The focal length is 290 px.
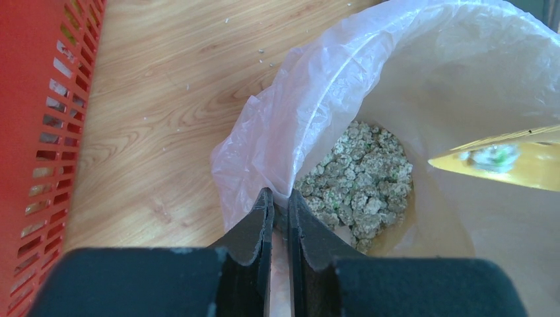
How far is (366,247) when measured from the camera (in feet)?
1.128

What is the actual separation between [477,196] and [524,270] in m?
0.066

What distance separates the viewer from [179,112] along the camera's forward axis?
13.98 inches

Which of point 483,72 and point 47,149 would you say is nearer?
point 483,72

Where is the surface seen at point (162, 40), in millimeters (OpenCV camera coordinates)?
(-152, -149, 350)

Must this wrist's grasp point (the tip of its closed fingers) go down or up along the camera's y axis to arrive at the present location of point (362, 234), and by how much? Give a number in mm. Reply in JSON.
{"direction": "down", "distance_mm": 71}

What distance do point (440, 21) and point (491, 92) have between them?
0.088m

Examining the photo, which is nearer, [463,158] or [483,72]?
[463,158]

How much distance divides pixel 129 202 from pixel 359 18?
1.056ft

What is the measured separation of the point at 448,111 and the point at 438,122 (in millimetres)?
19

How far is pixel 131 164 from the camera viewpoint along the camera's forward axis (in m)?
0.341

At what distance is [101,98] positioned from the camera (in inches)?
13.13

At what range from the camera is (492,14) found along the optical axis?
16.2 centimetres

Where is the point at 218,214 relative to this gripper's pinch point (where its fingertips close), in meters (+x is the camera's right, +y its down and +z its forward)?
(-0.084, 0.051, 0.216)

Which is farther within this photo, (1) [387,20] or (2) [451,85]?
(2) [451,85]

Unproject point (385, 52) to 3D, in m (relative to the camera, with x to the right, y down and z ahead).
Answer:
(0.055, -0.059, 0.154)

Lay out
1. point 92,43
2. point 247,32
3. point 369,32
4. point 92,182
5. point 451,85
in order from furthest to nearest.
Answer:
1. point 247,32
2. point 92,182
3. point 92,43
4. point 451,85
5. point 369,32

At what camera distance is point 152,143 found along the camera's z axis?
1.139 ft

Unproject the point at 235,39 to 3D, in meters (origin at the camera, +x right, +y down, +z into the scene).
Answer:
(-0.065, -0.158, 0.372)

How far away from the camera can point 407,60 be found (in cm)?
21.8

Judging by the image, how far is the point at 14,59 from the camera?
17.6cm

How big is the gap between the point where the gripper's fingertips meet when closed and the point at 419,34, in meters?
0.132

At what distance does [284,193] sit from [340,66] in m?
0.065

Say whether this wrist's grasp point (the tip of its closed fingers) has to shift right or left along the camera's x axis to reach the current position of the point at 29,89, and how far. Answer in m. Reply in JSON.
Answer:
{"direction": "left", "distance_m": 0.179}

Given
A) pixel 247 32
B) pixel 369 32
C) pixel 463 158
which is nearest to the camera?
pixel 369 32

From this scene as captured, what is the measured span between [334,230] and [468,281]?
0.321m

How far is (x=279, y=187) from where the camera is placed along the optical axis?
13.0cm
